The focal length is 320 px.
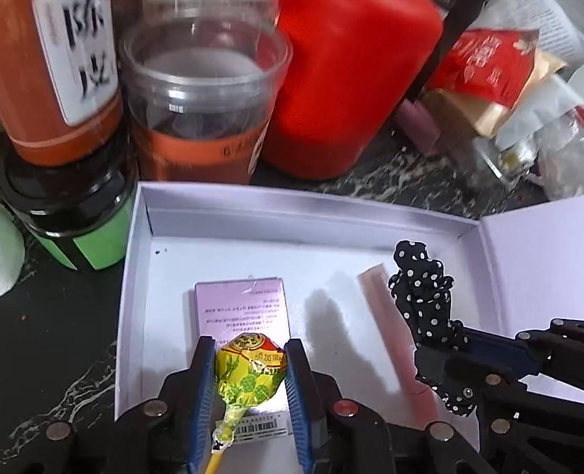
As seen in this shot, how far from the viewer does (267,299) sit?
0.573 feet

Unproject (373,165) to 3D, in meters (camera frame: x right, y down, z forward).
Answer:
(0.072, -0.063, 0.273)

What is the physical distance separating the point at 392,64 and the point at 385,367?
0.599 feet

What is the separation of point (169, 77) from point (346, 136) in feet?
0.41

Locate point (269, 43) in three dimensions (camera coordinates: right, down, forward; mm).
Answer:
(-8, -92, 132)

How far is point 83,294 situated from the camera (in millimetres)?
162

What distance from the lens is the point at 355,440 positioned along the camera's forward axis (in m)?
0.06

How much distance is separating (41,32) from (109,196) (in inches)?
3.31

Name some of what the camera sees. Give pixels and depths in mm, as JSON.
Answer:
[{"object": "lollipop", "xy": [248, 373], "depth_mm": 97}, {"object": "open white box", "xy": [300, 210], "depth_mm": 178}, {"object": "tube", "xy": [389, 323], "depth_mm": 201}, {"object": "scrunchie", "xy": [426, 297], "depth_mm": 145}, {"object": "green label", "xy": [105, 244], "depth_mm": 147}, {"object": "carton", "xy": [242, 307], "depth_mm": 169}]

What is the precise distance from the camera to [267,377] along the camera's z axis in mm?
98

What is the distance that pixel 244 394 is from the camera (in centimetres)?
9.8

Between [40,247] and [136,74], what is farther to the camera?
[40,247]

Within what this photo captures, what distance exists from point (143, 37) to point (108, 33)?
20 mm

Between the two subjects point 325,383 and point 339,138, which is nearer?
point 325,383

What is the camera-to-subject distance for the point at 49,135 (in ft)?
0.31

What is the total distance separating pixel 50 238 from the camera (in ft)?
0.41

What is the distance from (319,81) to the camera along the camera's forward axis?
0.16m
